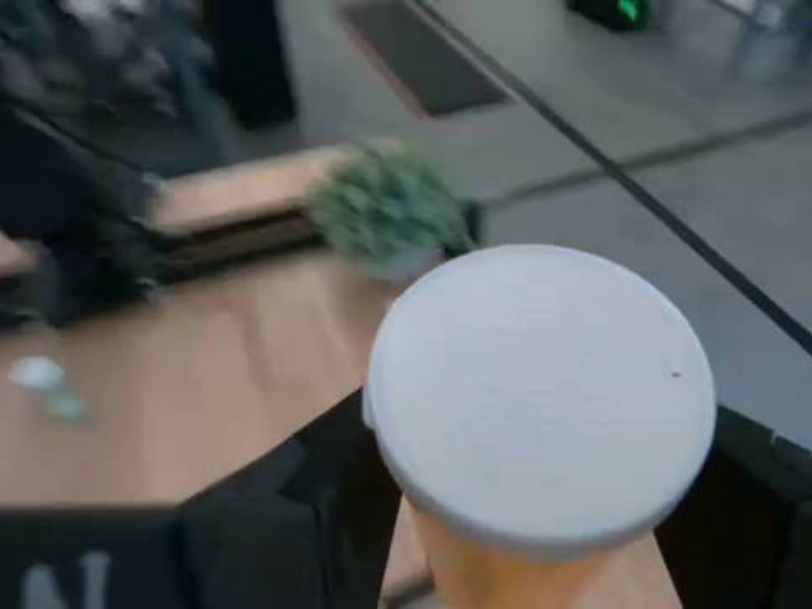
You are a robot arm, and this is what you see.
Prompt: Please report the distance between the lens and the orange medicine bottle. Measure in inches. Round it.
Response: 3

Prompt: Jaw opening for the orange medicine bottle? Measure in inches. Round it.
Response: 2

